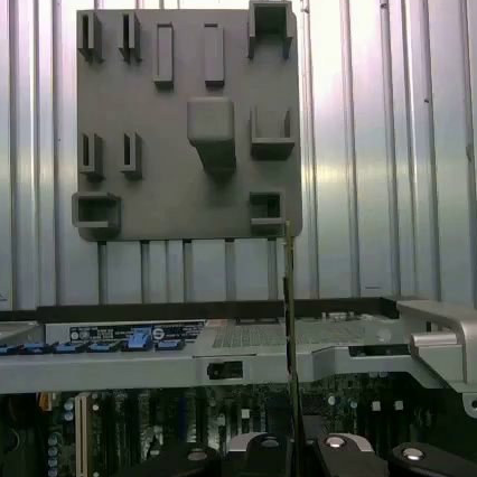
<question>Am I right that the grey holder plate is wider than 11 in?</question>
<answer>no</answer>
